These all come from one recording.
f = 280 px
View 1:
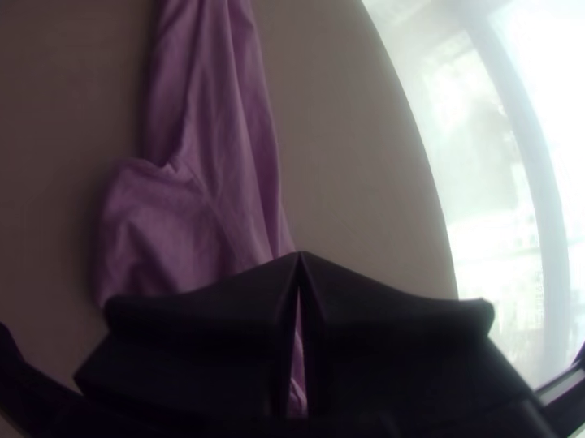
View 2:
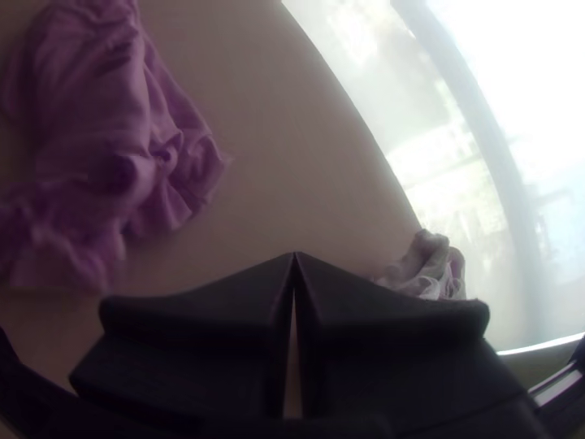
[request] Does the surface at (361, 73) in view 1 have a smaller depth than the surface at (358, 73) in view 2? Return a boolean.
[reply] true
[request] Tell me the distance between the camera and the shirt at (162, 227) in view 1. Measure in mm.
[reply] 170
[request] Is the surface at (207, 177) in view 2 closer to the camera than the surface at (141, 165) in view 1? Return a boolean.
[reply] false
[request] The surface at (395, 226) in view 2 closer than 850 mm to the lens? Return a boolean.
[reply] true
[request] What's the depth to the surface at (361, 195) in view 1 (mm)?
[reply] 307
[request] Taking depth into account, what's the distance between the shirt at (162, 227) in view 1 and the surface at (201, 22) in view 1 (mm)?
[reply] 198
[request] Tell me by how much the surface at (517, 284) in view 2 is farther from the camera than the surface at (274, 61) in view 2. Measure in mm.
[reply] 161
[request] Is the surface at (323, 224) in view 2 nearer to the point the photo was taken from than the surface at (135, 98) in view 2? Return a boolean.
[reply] false
